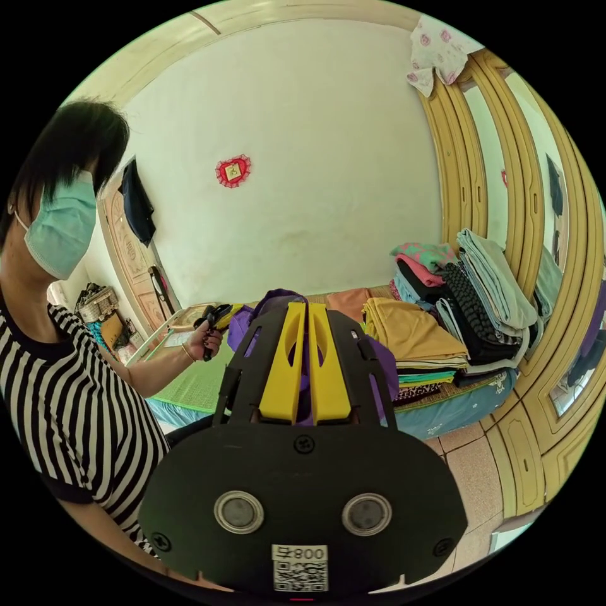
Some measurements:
The spot at (409, 362) — depth, in cm? Tell me briefly. -> Close to 44.5cm.
How far back from the spot at (295, 206) is the spot at (207, 280) along the optical axis, in cm? Tell me briefly. -> Estimated 32.8cm.
distance camera the spot at (452, 261)
Measure in cm. Tell me briefly. -> Roughly 71.4cm.
Given the spot at (421, 263) and the spot at (371, 178), return the one farther from the camera. Tell me briefly. -> That would be the spot at (371, 178).
camera to the spot at (418, 283) distance pls
Measure in cm. Tell me briefly. -> Somewhere near 83.2cm.
Please determine how far apart the spot at (409, 362) and the spot at (207, 280) are. Measure in cm. Tell me briefly. -> Roughly 152.5cm.
